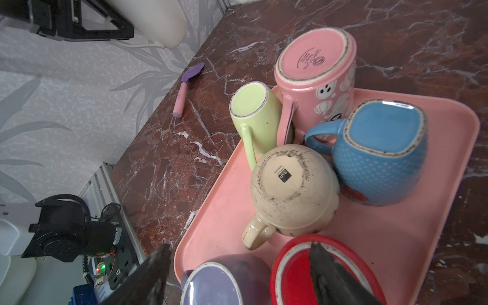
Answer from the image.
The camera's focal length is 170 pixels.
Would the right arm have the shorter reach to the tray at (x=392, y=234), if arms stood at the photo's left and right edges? Yes.
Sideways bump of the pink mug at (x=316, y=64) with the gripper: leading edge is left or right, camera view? Right.
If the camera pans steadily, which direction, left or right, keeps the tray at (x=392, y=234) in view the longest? Right.
